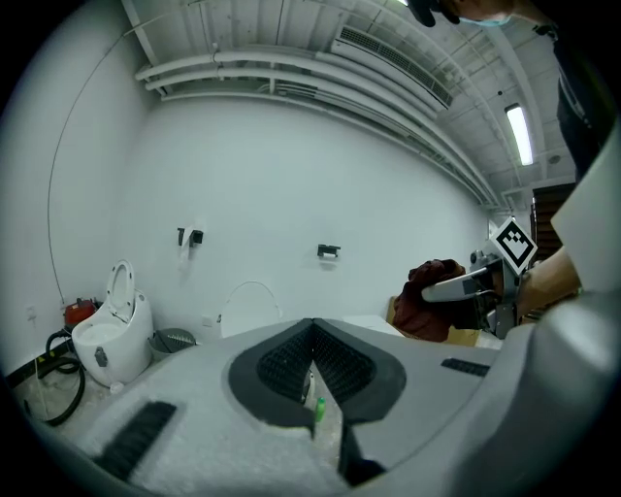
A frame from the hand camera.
Operator: How far away from the viewer does the spot at pixel (x=441, y=241) sit?
Robot: roughly 1.71 metres
Operator: depth of the spot at pixel (x=359, y=192)
Robot: roughly 1.36 metres
Operator: Less than 0.3 metres from the camera: is that where the cloth located at (x=419, y=318) is? Write 1 for yes and 0 for no.
Robot: 1
Operator: Depth ordering question: the spot at pixel (x=374, y=271) in front of the spot at pixel (x=254, y=184) relative to the camera? Write 1 for yes and 0 for no.
Robot: 0
Operator: What distance separates the spot at pixel (x=424, y=253) from the camera?
Robot: roughly 1.60 metres
Operator: Could you estimate how far the spot at pixel (x=285, y=124) is from the camera?
Robot: roughly 1.17 metres
Operator: How much distance separates the camera from the spot at pixel (x=315, y=143)?
Robot: roughly 1.25 metres
